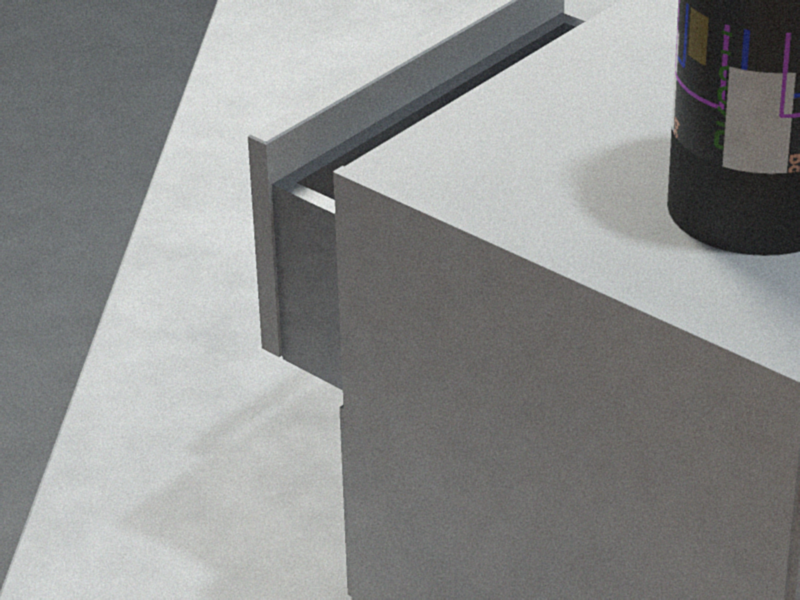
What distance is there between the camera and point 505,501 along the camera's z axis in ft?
3.368

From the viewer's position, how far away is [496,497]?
1030 millimetres

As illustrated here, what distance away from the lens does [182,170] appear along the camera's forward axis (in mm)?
1523

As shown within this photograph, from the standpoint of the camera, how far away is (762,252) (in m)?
0.942

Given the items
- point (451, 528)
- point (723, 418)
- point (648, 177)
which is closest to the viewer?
point (723, 418)

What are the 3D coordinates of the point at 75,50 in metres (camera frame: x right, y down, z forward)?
(-0.487, -0.375, 3.428)

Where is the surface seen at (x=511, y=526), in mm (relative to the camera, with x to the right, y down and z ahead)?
(50, 102, 1032)

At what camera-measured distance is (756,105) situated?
0.903 meters

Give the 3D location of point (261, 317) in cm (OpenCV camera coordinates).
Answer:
(-6.7, 0.8, 110.5)

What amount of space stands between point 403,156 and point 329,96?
7.8 cm

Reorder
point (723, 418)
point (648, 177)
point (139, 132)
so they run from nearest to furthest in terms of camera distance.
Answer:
point (723, 418) < point (648, 177) < point (139, 132)

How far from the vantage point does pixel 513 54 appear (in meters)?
1.154

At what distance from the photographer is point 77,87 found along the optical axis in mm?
3335

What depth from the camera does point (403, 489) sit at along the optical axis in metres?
1.075

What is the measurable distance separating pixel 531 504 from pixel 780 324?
166 mm

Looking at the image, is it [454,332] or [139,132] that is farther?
[139,132]

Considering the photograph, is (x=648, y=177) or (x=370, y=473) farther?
(x=370, y=473)

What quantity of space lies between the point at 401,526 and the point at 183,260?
0.394m

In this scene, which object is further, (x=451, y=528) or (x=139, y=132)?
(x=139, y=132)

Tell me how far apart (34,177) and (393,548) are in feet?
6.921

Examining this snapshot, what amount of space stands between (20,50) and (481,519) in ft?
8.231

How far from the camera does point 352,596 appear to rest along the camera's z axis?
1145 mm

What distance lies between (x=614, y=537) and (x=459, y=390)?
0.311ft
